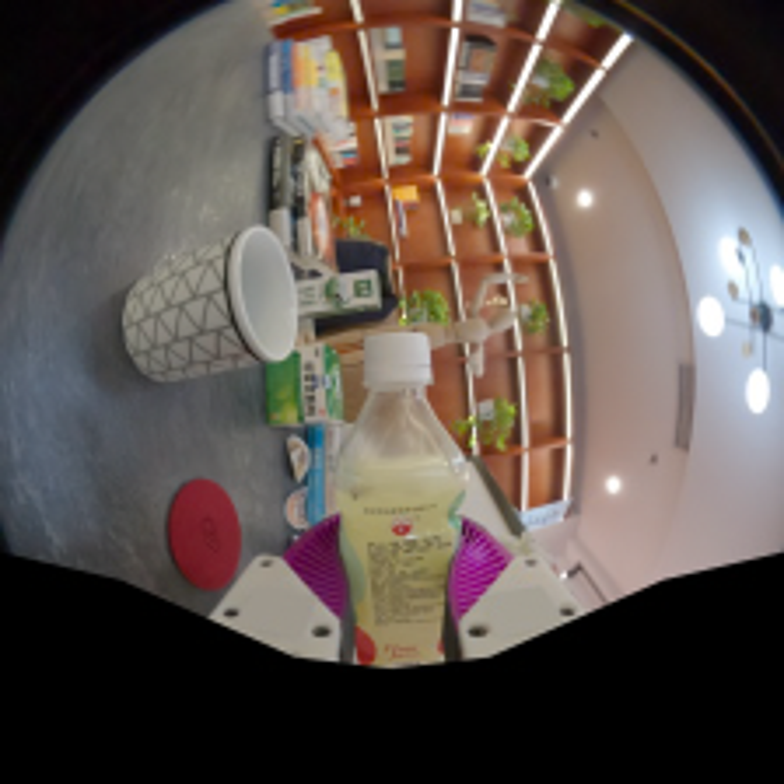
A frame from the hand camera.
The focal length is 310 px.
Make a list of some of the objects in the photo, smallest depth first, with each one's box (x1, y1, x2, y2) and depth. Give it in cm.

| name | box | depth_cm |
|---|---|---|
| white patterned cup | [122, 228, 298, 382] | 11.8 |
| red round coaster | [168, 480, 242, 592] | 17.3 |
| green box | [266, 343, 343, 427] | 31.6 |
| green potted plant | [476, 136, 528, 168] | 165.1 |
| green potted plant | [332, 217, 368, 238] | 198.1 |
| green potted plant | [500, 196, 536, 238] | 209.2 |
| green potted plant | [469, 192, 490, 228] | 211.6 |
| green potted plant | [522, 301, 550, 336] | 220.1 |
| book | [392, 186, 420, 210] | 223.0 |
| green potted plant | [399, 290, 452, 326] | 223.2 |
| green potted plant | [455, 396, 518, 452] | 225.3 |

